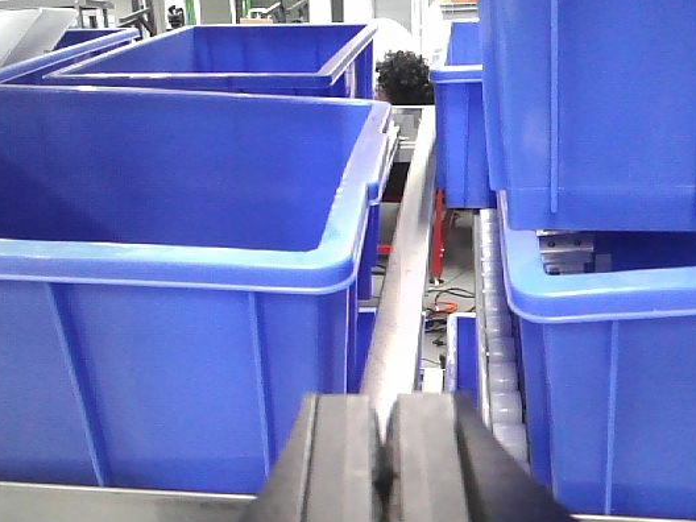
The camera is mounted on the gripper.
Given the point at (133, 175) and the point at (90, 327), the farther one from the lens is the point at (133, 175).
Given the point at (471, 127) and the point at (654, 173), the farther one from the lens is the point at (471, 127).
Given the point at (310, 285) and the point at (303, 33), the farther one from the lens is the point at (303, 33).
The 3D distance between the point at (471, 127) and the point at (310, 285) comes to 19.0 inches.
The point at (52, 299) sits 13.1 inches from the camera.
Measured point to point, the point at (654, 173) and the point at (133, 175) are 19.0 inches apart.
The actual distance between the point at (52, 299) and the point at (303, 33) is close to 30.4 inches.
